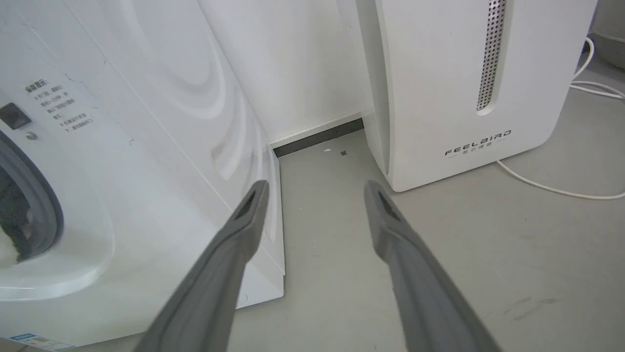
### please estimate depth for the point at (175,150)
About 11.3 inches

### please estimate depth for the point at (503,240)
About 17.7 inches

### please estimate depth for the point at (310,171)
About 31.0 inches

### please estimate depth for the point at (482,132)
About 19.2 inches

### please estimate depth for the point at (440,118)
About 17.6 inches

